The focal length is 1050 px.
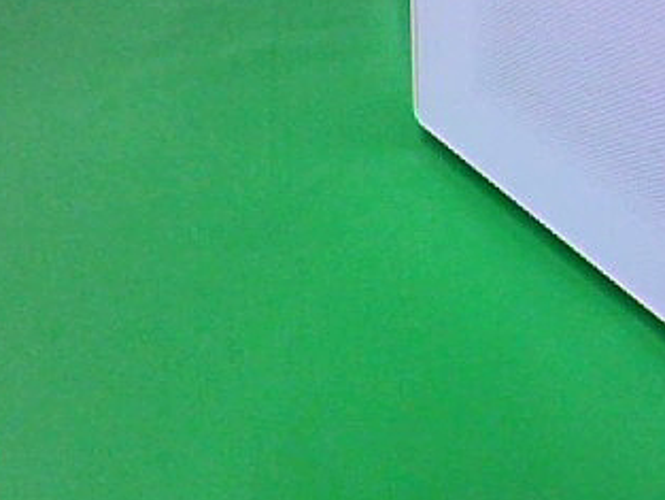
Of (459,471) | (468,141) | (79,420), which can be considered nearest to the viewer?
(459,471)

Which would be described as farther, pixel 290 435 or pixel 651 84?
pixel 290 435

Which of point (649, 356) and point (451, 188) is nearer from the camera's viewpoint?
point (649, 356)

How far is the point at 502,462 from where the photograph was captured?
16.43 inches

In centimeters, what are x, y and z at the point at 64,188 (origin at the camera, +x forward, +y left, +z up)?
(54.3, 13.4, 3.1)

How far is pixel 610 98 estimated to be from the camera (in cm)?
39.9

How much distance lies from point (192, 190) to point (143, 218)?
2.8cm

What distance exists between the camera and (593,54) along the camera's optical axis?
39.6cm

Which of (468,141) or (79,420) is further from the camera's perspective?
(468,141)

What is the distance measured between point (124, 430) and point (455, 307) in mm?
152

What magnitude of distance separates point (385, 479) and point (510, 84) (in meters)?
0.177

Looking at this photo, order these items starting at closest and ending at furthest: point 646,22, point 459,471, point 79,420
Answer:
1. point 646,22
2. point 459,471
3. point 79,420

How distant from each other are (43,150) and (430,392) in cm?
25.2

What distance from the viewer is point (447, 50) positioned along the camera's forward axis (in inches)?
19.01

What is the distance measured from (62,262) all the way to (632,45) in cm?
28.3

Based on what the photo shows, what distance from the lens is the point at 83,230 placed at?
52.2cm

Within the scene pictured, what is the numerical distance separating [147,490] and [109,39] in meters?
0.298

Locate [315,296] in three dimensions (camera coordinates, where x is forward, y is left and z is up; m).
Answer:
(0.482, 0.008, -0.021)

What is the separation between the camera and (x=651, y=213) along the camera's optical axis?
0.414 metres

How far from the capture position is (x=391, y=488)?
0.415 meters

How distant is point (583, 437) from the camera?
422 mm

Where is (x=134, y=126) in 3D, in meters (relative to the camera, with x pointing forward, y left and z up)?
(0.569, 0.105, 0.066)

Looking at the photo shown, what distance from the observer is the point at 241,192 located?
53.0cm
